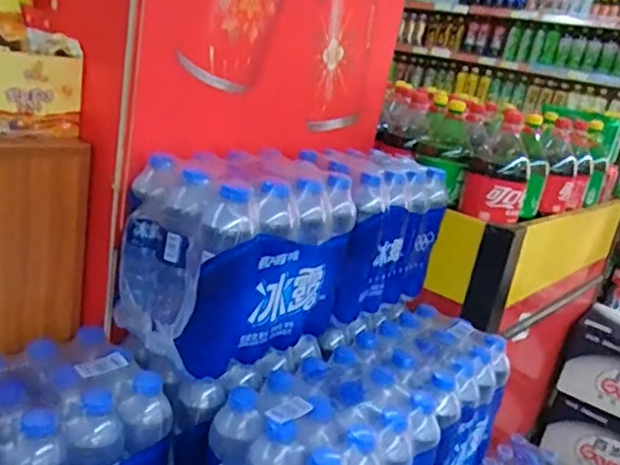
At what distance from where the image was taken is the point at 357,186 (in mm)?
804

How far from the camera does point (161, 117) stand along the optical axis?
72.1 centimetres

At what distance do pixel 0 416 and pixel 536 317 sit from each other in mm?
972

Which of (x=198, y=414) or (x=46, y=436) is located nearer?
(x=46, y=436)

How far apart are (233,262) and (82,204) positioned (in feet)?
0.77

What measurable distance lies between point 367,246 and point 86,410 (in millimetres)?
415

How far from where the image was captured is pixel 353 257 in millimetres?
803

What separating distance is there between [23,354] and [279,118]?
1.548ft

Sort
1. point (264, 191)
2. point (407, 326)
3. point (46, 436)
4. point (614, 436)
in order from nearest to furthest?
point (46, 436) < point (264, 191) < point (407, 326) < point (614, 436)

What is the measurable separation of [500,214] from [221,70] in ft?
1.78

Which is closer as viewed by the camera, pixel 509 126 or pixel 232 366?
pixel 232 366

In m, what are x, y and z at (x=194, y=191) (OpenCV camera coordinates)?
(-0.128, -0.046, 0.639)

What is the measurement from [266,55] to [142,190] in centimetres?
26.5

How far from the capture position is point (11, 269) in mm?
703

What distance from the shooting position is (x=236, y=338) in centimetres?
67.9

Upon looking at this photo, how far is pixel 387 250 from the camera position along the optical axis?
866 millimetres

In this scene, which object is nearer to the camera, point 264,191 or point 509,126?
point 264,191

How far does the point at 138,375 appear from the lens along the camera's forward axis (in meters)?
0.66

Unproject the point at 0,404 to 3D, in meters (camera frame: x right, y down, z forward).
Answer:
(-0.322, 0.179, 0.593)

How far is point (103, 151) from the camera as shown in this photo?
2.310 feet

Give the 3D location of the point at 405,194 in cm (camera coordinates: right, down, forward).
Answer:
(14.5, -5.8, 88.0)

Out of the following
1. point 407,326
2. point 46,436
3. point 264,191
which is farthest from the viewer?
point 407,326

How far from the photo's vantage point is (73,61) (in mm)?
690
